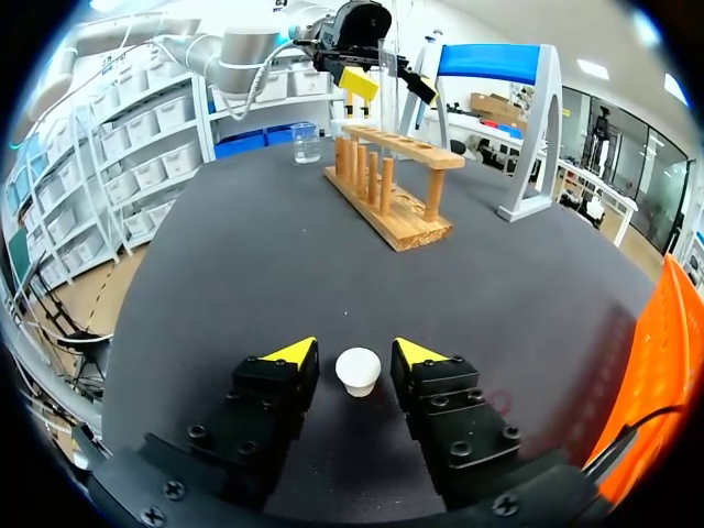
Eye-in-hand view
the small white stopper @ (x=359, y=370) z distance from camera: 100 millimeters
the spot at (x=383, y=286) z distance from camera: 179 millimeters
the spot at (x=314, y=108) z distance from camera: 2008 millimeters
the spot at (x=213, y=110) z distance from camera: 1288 millimeters
the spot at (x=327, y=212) z distance from camera: 277 millimeters
the spot at (x=191, y=246) z distance from camera: 230 millimeters
closer to viewer the spot at (x=518, y=343) vs the spot at (x=403, y=129): the spot at (x=518, y=343)
d(the spot at (x=403, y=129), the small white stopper @ (x=359, y=370)): 475 millimeters
